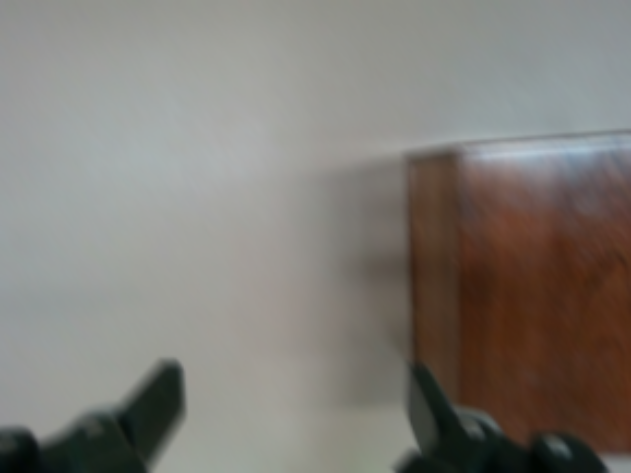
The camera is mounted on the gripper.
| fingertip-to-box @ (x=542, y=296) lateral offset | right: 233mm |
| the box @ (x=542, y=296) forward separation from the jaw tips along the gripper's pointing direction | 214mm |
